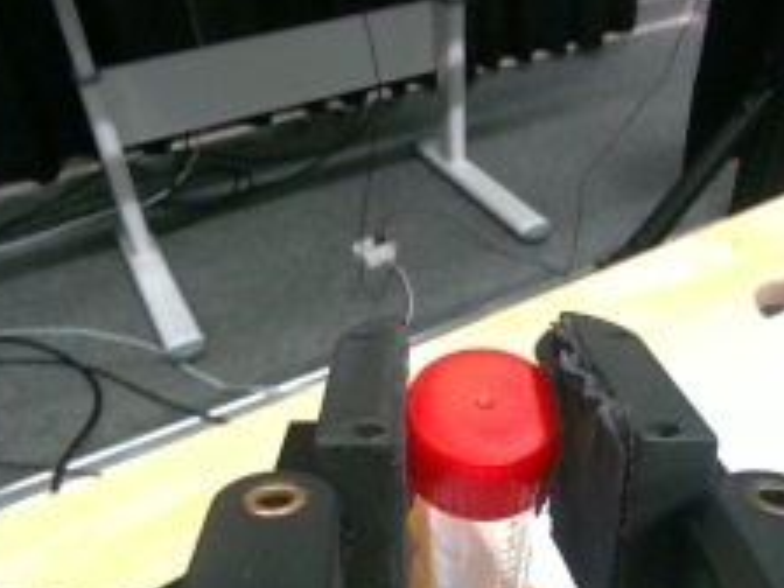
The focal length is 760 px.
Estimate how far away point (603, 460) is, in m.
0.078
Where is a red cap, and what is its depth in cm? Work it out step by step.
Pixel: (484, 432)
Endpoints: (481, 351), (481, 519)
Span in the image = 519 − 351 = 168 px
Real span ≈ 2.0 cm
Distance = focal length × real span / span in the image = 760 × 2.0 / 168 = 9.0 cm
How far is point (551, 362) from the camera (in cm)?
9.4
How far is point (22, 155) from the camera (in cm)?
181.3
